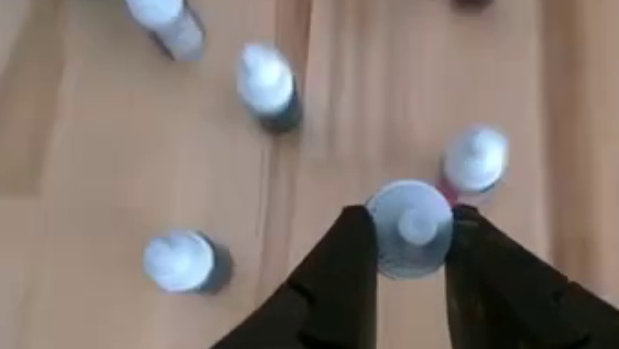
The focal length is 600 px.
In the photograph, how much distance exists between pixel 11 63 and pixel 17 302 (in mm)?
92

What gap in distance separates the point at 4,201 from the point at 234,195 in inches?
3.33

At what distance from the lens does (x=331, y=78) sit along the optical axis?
0.222m

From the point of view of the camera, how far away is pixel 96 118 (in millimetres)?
229

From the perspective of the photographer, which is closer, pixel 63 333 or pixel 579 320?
pixel 579 320

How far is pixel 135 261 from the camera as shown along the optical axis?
215mm

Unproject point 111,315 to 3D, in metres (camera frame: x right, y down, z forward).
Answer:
(-0.067, 0.047, 0.211)

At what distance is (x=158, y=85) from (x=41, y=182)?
55mm

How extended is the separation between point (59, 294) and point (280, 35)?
4.78 inches

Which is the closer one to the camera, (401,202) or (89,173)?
(401,202)

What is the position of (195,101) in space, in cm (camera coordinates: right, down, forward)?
(-4.2, -2.8, 22.6)

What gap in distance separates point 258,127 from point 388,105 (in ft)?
0.160

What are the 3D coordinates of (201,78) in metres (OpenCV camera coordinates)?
(-0.041, -0.037, 0.229)

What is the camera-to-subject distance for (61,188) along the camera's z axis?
0.736ft

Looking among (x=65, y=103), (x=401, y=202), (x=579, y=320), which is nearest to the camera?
(x=579, y=320)

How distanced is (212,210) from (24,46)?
10.4 cm

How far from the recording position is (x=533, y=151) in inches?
8.13

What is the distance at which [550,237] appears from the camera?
0.199 metres

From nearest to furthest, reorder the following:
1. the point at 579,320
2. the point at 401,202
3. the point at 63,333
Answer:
the point at 579,320 → the point at 401,202 → the point at 63,333

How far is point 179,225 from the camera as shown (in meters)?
0.216

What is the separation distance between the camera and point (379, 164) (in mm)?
212

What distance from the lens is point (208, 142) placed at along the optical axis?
8.73 inches
